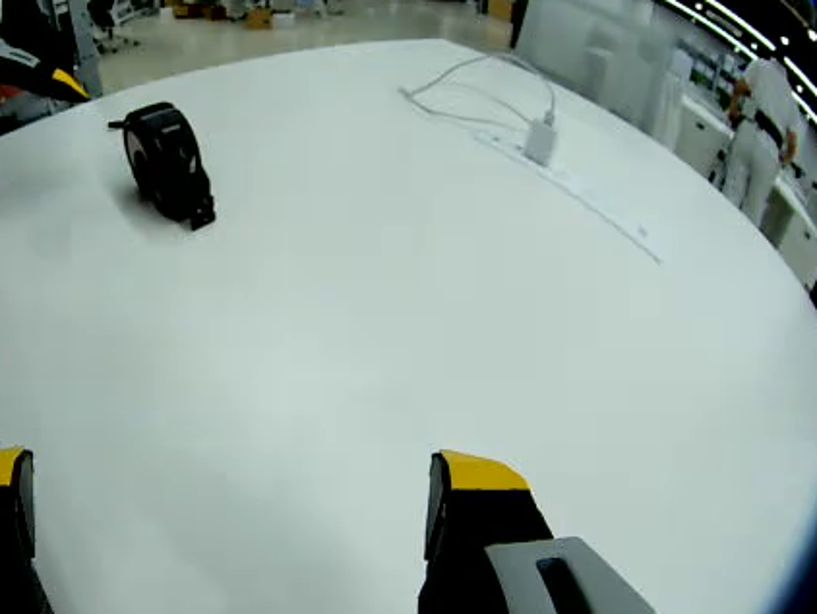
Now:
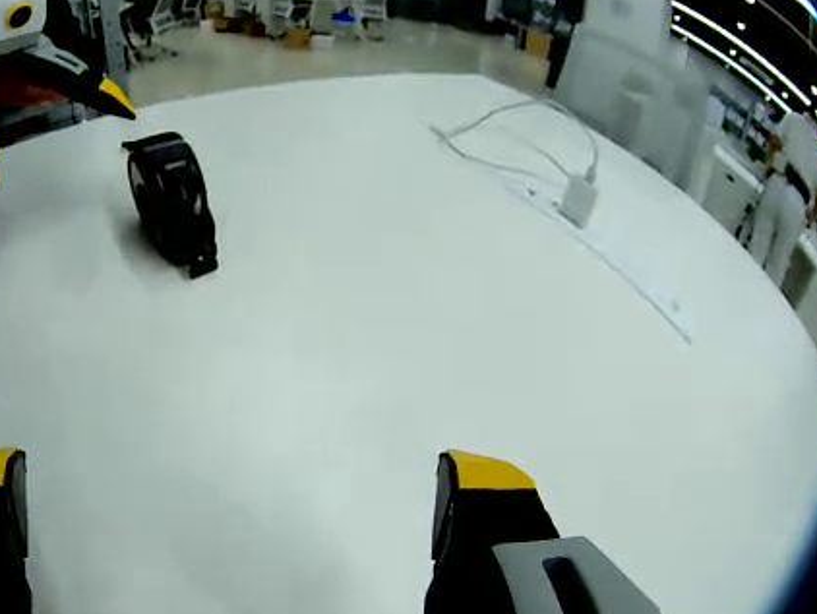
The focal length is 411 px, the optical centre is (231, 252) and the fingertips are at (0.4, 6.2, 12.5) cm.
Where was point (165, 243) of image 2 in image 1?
[164, 201]
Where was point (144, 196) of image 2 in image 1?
[141, 162]
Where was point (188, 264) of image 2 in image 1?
[188, 218]
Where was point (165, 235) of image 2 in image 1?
[163, 195]
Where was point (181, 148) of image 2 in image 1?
[174, 114]
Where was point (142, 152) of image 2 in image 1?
[139, 121]
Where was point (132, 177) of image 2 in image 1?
[129, 145]
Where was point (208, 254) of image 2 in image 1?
[206, 207]
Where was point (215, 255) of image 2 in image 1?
[213, 208]
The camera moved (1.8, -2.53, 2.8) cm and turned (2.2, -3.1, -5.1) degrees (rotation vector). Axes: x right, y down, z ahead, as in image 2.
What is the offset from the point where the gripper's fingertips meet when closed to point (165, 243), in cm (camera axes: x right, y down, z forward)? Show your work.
In image 1: (164, 201)
Lens distortion: small
With the camera's turn undone = (164, 201) rotated by (-2.2, 3.1, 5.1) degrees = (191, 213)
Shift in y = 213 - 243 = -30 px
Pixels from centre = 213 - 252 = -39 px
Depth = (focal length * move down - pixels from centre * move ahead) / shift = (411 * (-2.53) - (-39) * 2.8) / (-30) = (-1039.83 - (-109.2)) / (-30) = -930.63 / (-30) = 31.0 cm
Right of the camera = (x - centre x) * depth / focal length = (165 - 231) * 31.0 / 411 = -5.0 cm
Down from the camera = (y - centre y) * depth / focal length = (243 - 252) * 31.0 / 411 = -0.7 cm
From the fingertips = (right, down, depth) - fingertips = (-5.0, -0.7, 31.0) - (0.4, 6.2, 12.5) = (-5.4, -6.9, 18.5) cm
Between the fingers? no
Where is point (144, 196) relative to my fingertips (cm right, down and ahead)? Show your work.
In image 1: (141, 162)
Lens distortion: small
With the camera's turn undone = (141, 162) rotated by (-2.2, 3.1, 5.1) degrees = (172, 173)
Shift in x = 172 - 144 = 28 px
Pixels from centre = 172 - 231 = -59 px
Depth = (focal length * move right - pixels from centre * move ahead) / shift = (411 * 1.8 - (-59) * 2.8) / 28 = (739.8 - (-165.2)) / 28 = 905 / 28 = 32.3 cm
Right of the camera: about -7.0 cm
Down from the camera: about -4.5 cm
From the fingertips = (right, down, depth) - fingertips = (-7.0, -4.5, 32.3) - (0.4, 6.2, 12.5) = (-7.4, -10.7, 19.8) cm
Between the fingers? no
